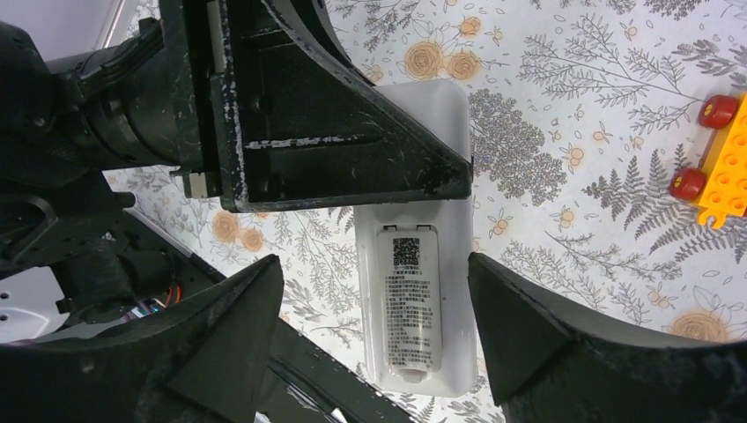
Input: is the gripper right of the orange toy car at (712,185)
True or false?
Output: False
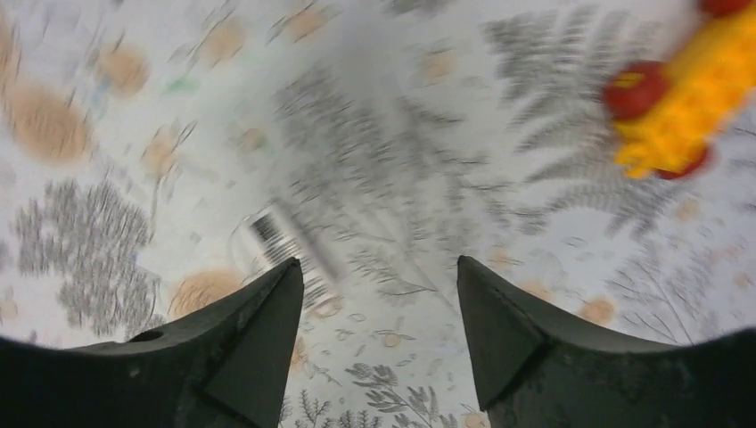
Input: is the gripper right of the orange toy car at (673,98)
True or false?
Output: False
